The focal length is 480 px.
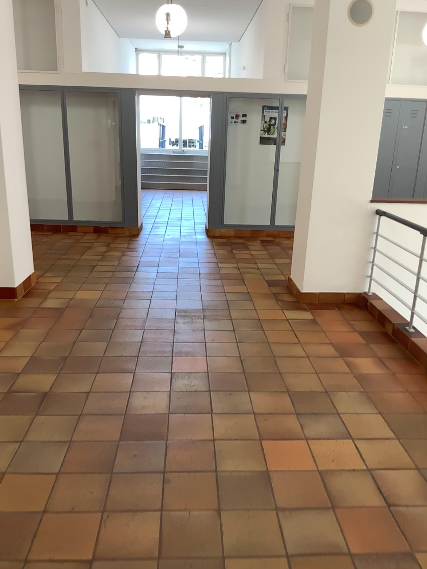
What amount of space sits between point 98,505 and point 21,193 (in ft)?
10.6

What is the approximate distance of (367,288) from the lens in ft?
15.6

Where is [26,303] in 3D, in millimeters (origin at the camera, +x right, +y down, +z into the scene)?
(-1725, 177, 4403)

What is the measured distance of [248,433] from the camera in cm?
265

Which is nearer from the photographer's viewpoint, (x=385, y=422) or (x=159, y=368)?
(x=385, y=422)

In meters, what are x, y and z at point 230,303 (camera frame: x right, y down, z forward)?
(0.17, 0.19, 4.66)

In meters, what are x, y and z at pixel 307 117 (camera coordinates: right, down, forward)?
(0.85, -1.51, 4.29)

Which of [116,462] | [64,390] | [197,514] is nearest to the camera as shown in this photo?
[197,514]

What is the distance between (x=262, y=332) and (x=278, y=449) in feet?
5.15

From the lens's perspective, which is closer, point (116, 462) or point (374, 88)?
point (116, 462)

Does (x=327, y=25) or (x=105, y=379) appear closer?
(x=105, y=379)

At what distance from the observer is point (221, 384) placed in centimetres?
318

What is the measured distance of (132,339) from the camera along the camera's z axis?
3.79 m

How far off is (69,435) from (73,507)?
1.73 ft

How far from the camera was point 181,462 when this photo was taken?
2402 millimetres

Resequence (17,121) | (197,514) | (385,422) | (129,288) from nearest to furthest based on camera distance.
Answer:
(197,514) → (385,422) → (17,121) → (129,288)

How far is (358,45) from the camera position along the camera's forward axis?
13.3 ft

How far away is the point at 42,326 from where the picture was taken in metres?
3.96

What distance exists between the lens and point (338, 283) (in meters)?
4.73

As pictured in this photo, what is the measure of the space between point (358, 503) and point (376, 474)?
0.81 ft

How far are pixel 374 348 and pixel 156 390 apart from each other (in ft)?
5.88

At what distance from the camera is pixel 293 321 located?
4272mm

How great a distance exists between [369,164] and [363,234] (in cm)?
66
